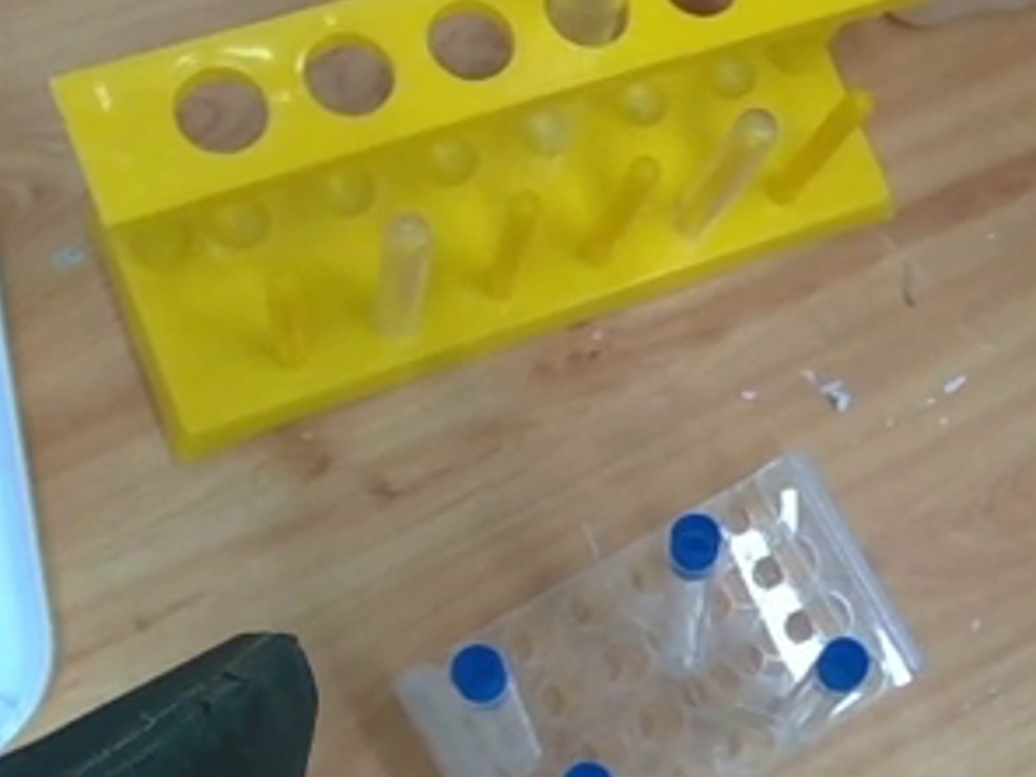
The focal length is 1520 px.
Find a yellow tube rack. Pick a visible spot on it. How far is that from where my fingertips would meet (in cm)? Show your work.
Where the fingertips would meet: pixel (733, 680), depth ~ 14.9 cm
Yellow tube rack: pixel (645, 159), depth ~ 43.4 cm
Forward = object depth - fingertip depth = 43.4 - 14.9 = 28.5 cm
Right of the fingertips ~ -2.7 cm
Down from the fingertips ~ -11.4 cm
Distance = sqrt(forward**2 + right**2 + down**2) = sqrt(28.5**2 + (-2.7)**2 + (-11.4)**2) = 30.8 cm
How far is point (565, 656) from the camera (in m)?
0.443
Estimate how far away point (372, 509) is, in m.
0.442
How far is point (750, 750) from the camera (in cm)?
45.3
